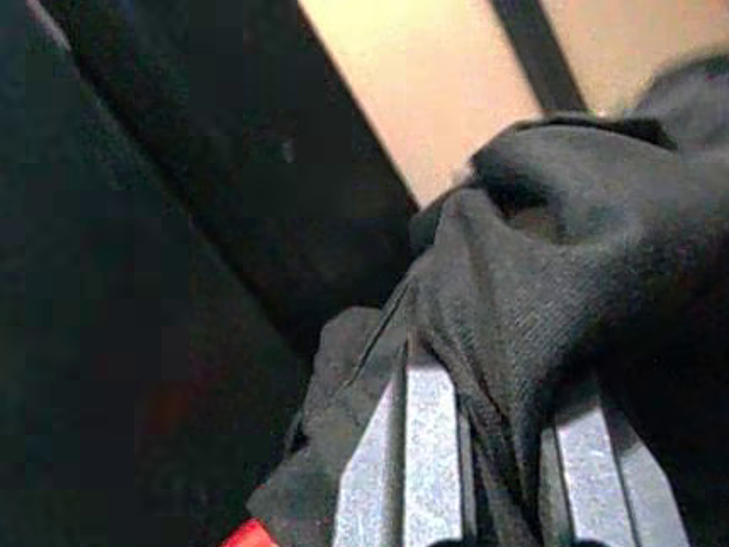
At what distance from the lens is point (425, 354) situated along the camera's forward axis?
3.56 inches

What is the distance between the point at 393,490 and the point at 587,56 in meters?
0.881

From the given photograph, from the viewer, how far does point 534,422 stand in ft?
0.267

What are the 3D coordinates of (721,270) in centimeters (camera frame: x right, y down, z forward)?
(5.3, 0.0, 9.9)

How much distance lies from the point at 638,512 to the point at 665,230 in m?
0.038

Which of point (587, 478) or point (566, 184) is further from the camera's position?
point (566, 184)

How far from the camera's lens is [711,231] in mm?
94

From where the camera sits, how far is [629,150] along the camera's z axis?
10.8 centimetres

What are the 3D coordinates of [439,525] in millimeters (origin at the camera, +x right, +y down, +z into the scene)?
(8, 26, 72)

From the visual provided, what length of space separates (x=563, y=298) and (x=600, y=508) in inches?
0.97

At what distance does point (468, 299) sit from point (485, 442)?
0.066 feet

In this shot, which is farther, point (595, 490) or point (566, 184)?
point (566, 184)

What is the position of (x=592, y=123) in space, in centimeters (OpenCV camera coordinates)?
(4.3, -2.8, 12.5)

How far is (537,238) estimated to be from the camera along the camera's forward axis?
10.1cm

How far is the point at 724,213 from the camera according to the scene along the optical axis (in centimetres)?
9.9

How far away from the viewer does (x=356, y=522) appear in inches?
2.92

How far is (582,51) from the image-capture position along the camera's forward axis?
2.790ft

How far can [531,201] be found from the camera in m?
0.111

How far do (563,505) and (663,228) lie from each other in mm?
39
